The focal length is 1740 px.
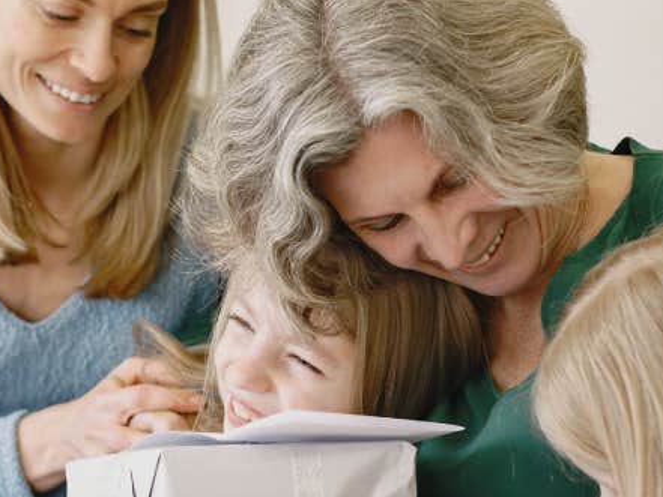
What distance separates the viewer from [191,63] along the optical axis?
2.15 meters

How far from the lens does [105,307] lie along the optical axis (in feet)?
6.81

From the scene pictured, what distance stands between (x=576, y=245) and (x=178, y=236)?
63 centimetres

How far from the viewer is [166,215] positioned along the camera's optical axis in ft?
6.87

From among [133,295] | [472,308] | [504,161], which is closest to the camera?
[504,161]

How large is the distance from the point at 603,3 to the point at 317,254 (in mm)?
2408

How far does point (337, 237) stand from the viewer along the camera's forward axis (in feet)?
5.45

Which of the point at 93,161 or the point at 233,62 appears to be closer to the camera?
the point at 233,62

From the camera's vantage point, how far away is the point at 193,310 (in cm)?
212

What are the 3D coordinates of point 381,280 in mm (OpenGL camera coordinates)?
(49, -31, -1715)

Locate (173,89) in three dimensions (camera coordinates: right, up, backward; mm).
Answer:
(-196, 198, -2155)

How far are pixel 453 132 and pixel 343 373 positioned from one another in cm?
35

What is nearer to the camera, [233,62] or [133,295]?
[233,62]

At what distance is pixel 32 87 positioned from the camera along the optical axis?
1998 mm

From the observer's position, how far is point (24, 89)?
200cm

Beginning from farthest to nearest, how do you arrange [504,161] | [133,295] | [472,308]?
[133,295] → [472,308] → [504,161]

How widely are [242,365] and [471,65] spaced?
42 cm

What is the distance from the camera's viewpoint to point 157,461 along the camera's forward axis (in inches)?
59.4

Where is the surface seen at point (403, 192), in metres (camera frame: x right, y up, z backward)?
(0.06, 0.05, -1.51)

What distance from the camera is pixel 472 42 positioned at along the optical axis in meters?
1.50

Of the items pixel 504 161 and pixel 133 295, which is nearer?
pixel 504 161

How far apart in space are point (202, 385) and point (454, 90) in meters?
0.55

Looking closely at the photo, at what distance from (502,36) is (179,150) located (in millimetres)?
719
